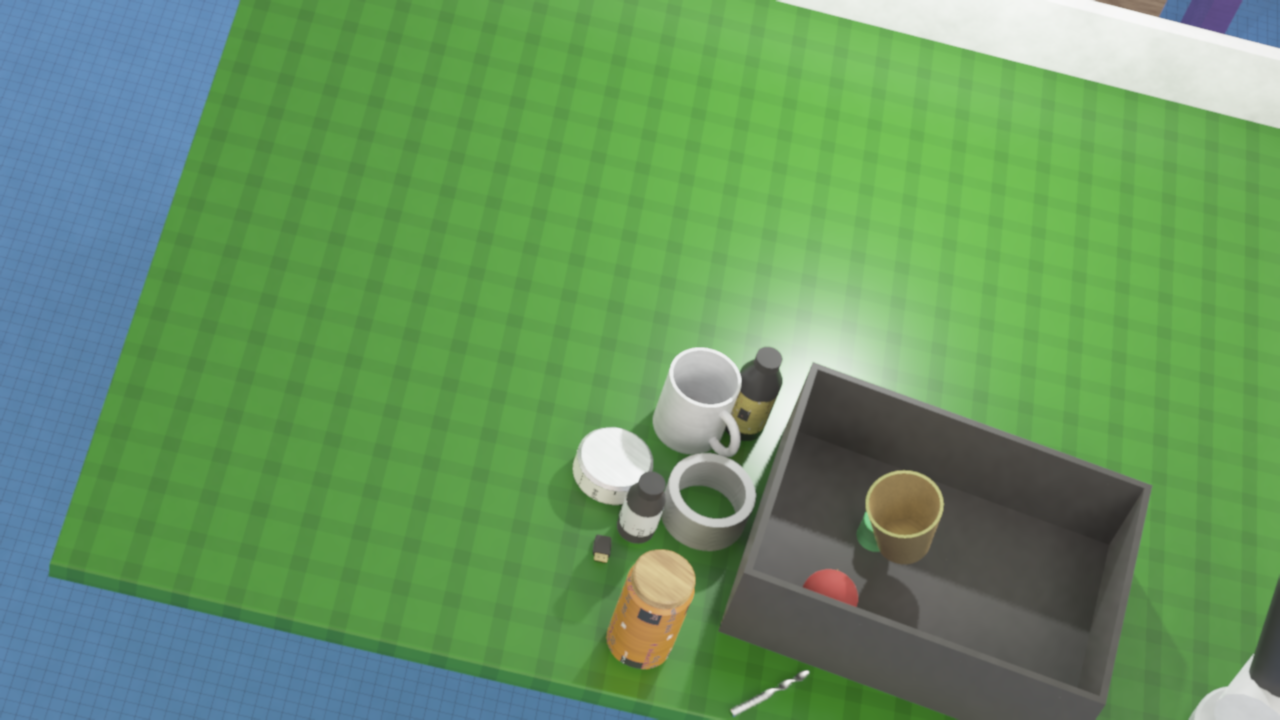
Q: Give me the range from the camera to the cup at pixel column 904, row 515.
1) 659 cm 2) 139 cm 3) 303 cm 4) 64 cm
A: 3) 303 cm
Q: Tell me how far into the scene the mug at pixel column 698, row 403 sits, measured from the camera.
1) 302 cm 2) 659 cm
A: 1) 302 cm
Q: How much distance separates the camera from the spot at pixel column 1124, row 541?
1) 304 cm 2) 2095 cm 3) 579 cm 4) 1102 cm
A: 1) 304 cm
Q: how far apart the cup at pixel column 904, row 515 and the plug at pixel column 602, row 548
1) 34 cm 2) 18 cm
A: 1) 34 cm
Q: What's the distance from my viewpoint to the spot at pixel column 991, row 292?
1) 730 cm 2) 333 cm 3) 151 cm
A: 2) 333 cm
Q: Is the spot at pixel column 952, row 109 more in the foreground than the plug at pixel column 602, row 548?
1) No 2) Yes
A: 1) No
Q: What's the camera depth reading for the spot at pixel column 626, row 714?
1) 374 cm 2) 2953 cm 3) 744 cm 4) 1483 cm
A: 1) 374 cm
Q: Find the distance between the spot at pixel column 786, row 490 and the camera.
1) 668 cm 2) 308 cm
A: 2) 308 cm
